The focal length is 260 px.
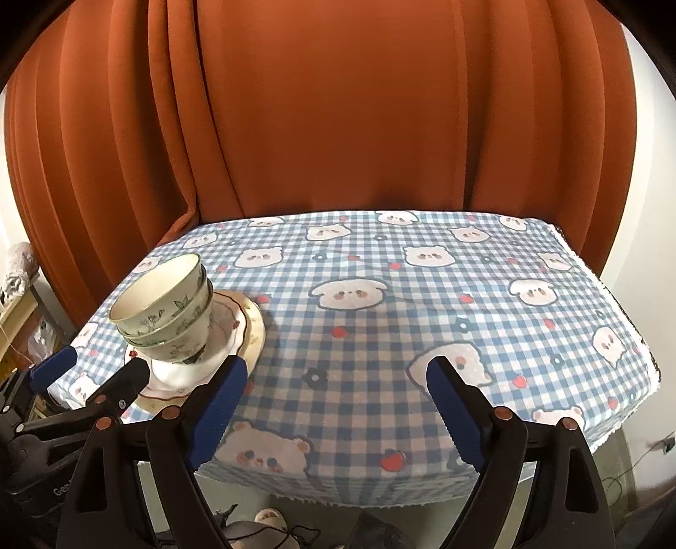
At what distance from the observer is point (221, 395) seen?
8.9cm

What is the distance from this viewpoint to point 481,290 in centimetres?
38.9

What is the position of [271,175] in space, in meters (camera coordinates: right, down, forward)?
(-0.163, -0.290, 0.605)

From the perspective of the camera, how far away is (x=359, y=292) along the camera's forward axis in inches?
16.01

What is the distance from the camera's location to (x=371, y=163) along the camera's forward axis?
0.574 metres

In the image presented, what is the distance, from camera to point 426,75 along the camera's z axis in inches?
15.92

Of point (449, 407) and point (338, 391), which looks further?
point (338, 391)

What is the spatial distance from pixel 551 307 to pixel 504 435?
427mm

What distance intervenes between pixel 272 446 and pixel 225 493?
2.867 ft

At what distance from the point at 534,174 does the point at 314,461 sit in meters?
0.823

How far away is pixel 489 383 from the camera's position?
0.844 feet

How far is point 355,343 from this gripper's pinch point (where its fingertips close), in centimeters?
20.1

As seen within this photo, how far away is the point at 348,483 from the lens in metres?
0.200

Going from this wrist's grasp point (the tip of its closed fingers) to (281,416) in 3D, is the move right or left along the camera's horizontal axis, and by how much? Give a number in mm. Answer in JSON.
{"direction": "left", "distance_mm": 60}

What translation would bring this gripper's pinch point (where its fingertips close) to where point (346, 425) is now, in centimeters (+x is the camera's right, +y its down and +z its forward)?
(1.0, 10.2, 11.0)

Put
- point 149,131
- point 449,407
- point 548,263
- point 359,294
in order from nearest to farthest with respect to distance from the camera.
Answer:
point 449,407 → point 359,294 → point 548,263 → point 149,131

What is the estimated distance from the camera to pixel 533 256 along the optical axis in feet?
1.538

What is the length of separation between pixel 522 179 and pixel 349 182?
1.622 feet

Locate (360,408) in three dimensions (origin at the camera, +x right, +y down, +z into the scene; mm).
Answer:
(26, 126, 255)

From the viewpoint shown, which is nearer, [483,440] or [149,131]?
[483,440]

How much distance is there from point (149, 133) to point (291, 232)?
541 millimetres

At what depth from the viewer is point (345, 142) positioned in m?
0.542

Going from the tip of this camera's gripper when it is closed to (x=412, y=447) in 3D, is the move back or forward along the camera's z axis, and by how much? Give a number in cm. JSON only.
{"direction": "forward", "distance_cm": 8.4}

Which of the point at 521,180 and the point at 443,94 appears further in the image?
the point at 521,180

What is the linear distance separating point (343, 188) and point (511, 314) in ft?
1.581

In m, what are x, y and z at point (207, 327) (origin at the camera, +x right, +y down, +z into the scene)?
(-0.140, 0.042, 0.257)

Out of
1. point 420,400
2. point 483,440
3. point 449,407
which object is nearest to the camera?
point 483,440
